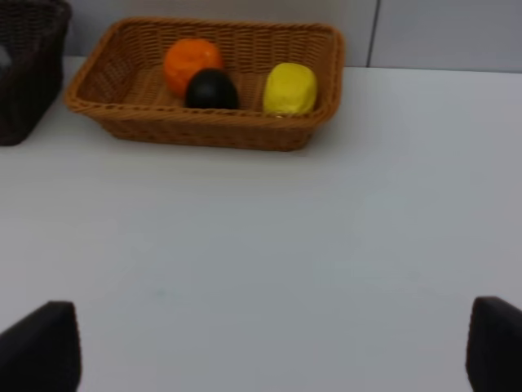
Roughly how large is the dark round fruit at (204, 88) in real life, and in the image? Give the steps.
Physical size: about 5.2 cm
Edges: (187, 88), (235, 89)
Apparent size = sqrt((235 - 187)^2 + (89 - 88)^2) = 48 px
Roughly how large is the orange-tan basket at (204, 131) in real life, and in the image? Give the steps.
Physical size: about 29.2 cm
Edges: (71, 78), (341, 88)
Apparent size = sqrt((341 - 71)^2 + (88 - 78)^2) = 270 px
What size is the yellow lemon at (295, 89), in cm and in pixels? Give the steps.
Physical size: about 5.5 cm
Edges: (265, 89), (316, 89)
Apparent size = 316 - 265 = 51 px
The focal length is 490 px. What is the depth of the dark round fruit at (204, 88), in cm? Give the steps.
Distance = focal length * physical size / apparent size = 490 * 5.2 / 48 = 53.1 cm
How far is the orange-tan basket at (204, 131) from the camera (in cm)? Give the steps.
Distance = focal length * physical size / apparent size = 490 * 29.2 / 270 = 53.0 cm
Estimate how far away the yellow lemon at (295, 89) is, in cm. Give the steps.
Distance = focal length * physical size / apparent size = 490 * 5.5 / 51 = 52.8 cm
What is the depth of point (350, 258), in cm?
45.0
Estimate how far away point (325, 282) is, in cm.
43.4
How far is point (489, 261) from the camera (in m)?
0.441
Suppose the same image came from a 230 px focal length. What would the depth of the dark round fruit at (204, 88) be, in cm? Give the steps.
Distance = focal length * physical size / apparent size = 230 * 5.2 / 48 = 24.9 cm
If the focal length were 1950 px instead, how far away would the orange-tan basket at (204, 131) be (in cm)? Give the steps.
Distance = focal length * physical size / apparent size = 1950 * 29.2 / 270 = 210.9 cm
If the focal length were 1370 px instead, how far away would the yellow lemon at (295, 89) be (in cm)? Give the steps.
Distance = focal length * physical size / apparent size = 1370 * 5.5 / 51 = 147.7 cm
